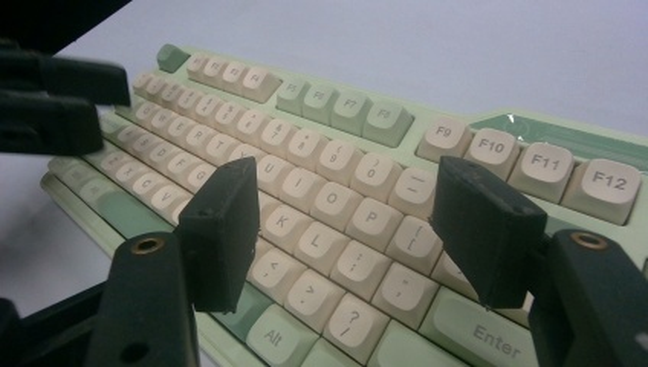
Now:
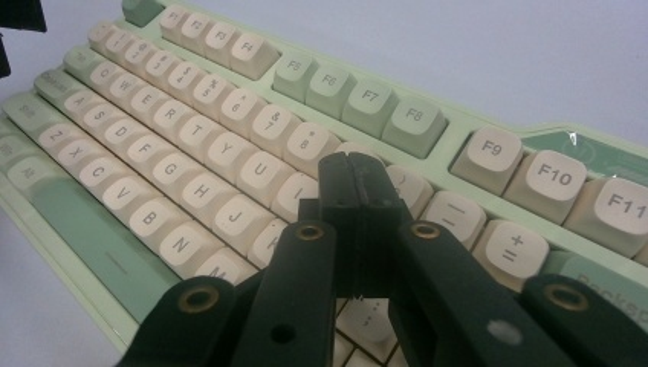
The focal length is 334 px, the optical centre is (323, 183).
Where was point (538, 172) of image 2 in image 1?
[479, 145]
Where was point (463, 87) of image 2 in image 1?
[437, 92]
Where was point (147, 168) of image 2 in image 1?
[183, 177]
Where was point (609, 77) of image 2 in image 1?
[560, 70]
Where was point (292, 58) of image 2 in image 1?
[290, 83]
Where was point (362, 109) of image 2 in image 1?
[344, 114]
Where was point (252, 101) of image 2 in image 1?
[261, 118]
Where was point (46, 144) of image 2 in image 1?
[106, 167]
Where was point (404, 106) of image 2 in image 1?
[376, 108]
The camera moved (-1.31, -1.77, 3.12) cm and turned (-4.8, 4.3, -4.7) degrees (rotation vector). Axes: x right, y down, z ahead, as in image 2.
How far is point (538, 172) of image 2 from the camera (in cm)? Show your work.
Same point in image 1: (479, 145)
Lens distortion: small
With the camera's turn undone = (479, 145) rotated by (4.8, -4.3, 4.7) degrees = (455, 130)
Disparity in x = 455 - 538 = -83 px
Pixels from centre = 455 - 323 = 132 px
Depth = (focal length · move right - pixels from centre · move ahead) / disparity = (334 · (-1.31) - 132 · 3.12) / (-83) = (-437.54 - 411.84) / (-83) = -849.38 / (-83) = 10.2 cm
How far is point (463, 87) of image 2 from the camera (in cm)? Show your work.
Same point in image 1: (437, 92)
Lens distortion: small
With the camera's turn undone = (437, 92) rotated by (4.8, -4.3, 4.7) degrees = (420, 73)
Disparity in x = 420 - 463 = -43 px
Pixels from centre = 420 - 323 = 97 px
Depth = (focal length · move right - pixels from centre · move ahead) / disparity = (334 · (-1.31) - 97 · 3.12) / (-43) = (-437.54 - 302.64) / (-43) = -740.18 / (-43) = 17.2 cm
